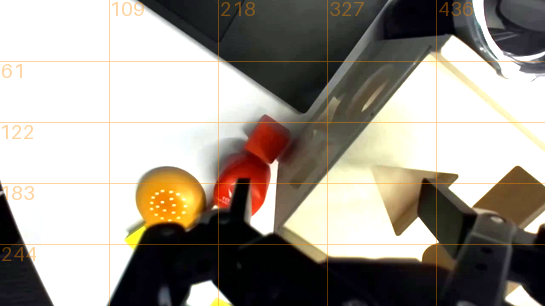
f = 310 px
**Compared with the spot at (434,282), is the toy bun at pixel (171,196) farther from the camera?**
Yes.

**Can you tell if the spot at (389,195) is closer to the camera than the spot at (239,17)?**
Yes.

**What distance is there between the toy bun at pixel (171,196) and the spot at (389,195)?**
Around 0.207 meters.

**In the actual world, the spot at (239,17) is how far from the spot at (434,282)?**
Around 0.232 meters.

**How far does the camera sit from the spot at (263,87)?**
Around 0.276 meters.

